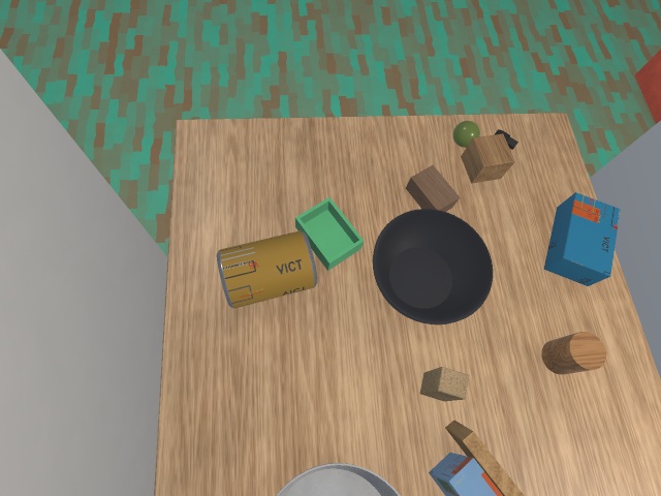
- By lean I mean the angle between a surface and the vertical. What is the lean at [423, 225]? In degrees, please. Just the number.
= 29
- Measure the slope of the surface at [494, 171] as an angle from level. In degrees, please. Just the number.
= 90
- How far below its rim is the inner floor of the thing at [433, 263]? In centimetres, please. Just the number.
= 6
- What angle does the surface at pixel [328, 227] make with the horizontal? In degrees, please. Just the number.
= 0
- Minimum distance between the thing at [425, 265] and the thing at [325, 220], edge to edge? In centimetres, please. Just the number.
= 2
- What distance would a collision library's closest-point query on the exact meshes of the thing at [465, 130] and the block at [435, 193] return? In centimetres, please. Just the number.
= 7
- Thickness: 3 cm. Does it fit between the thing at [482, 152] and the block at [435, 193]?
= Yes.
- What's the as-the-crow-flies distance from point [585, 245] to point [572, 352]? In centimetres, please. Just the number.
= 15
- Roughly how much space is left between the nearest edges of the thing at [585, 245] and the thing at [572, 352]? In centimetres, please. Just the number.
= 9
